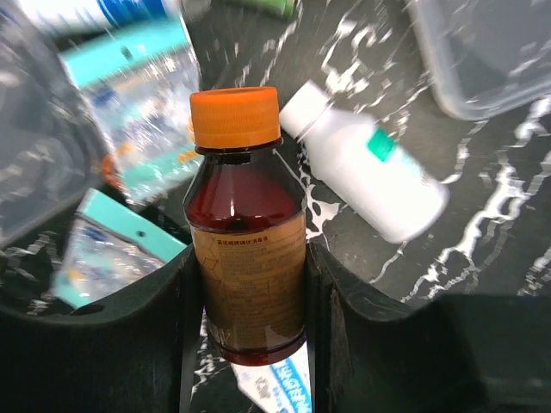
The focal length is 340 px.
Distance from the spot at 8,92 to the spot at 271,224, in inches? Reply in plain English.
I get 8.9 inches.
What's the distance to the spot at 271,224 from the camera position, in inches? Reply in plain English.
It's about 4.4 inches away.
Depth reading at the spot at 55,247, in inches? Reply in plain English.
About 9.9 inches.
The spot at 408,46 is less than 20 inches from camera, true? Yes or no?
Yes
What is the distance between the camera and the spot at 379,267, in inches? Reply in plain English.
It's 9.3 inches away.
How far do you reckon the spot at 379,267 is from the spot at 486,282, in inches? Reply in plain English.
Straight line: 2.9 inches.
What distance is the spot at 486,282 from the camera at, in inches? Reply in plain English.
Approximately 9.1 inches.
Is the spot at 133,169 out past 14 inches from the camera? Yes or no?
No
